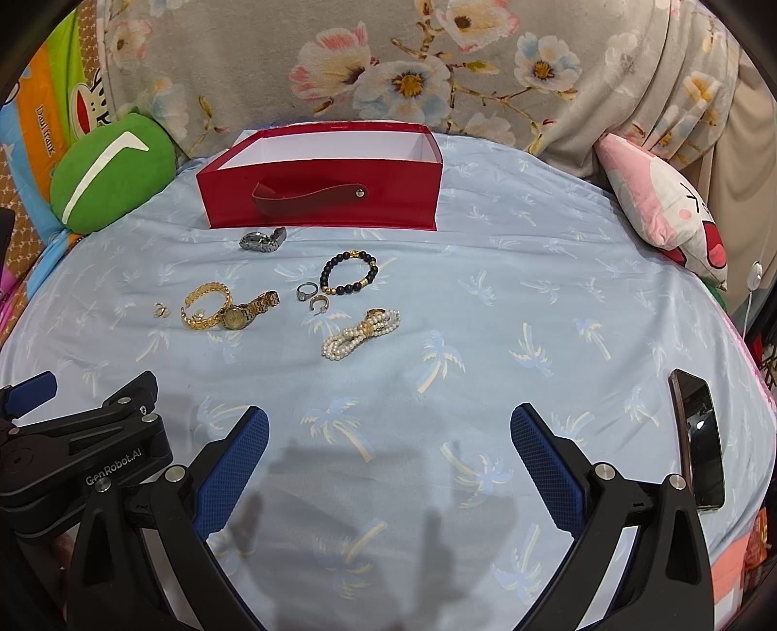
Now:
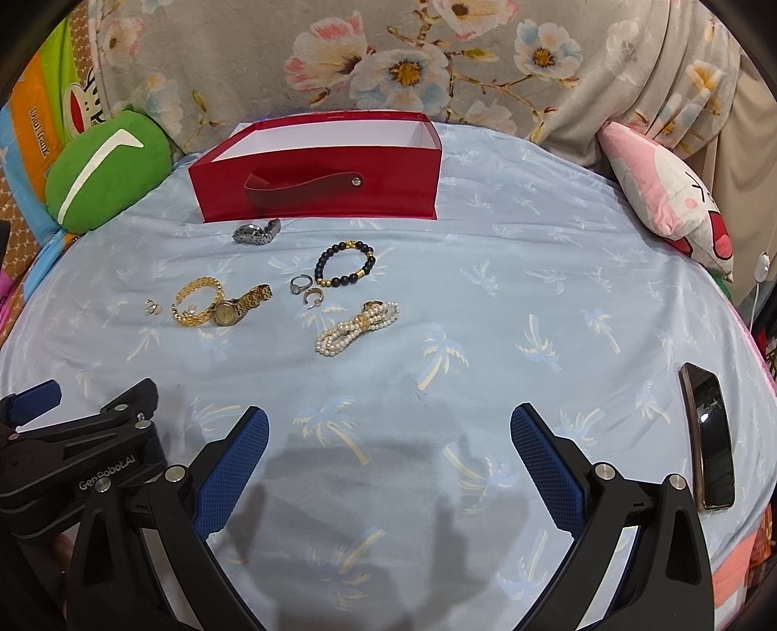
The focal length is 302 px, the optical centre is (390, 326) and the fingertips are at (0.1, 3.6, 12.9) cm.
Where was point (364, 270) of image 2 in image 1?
[367, 279]
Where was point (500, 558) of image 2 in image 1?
[494, 551]
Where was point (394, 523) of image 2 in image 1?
[394, 516]
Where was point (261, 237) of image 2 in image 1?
[267, 245]
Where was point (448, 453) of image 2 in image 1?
[446, 451]
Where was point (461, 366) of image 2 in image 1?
[458, 371]
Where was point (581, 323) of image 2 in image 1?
[573, 331]
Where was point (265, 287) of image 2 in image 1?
[273, 294]
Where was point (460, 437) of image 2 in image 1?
[457, 436]
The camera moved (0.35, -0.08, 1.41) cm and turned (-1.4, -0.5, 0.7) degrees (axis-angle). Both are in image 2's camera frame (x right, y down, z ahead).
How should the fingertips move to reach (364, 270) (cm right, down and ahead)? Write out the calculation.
Match in image 1: (367, 279)
Lens distortion: small
Corrected for the turn = (367, 279) rotated by (1.4, 0.5, -0.7) degrees = (369, 272)
Parallax in x = 369 - 364 = 5 px, too small to triangulate
Depth ≈ 27.3 cm
Right of the camera = (x - centre x) · depth / focal length = (364 - 390) · 27.3 / 302 = -2.4 cm
Down from the camera = (y - centre y) · depth / focal length = (270 - 326) · 27.3 / 302 = -5.1 cm
From the fingertips = (right, down, depth) - fingertips = (-2.4, -5.1, 27.3) - (0.1, 3.6, 12.9) = (-2.5, -8.7, 14.4) cm
Between the fingers? no
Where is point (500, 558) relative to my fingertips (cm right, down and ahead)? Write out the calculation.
Match in image 1: (494, 551)
Lens distortion: too large to triangulate
Depth ≈ 12.4 cm
Right of the camera ≈ 6.2 cm
Down from the camera ≈ 13.1 cm
From the fingertips = (right, down, depth) - fingertips = (6.2, 13.1, 12.4) - (0.1, 3.6, 12.9) = (6.1, 9.5, -0.5) cm
Between the fingers? no
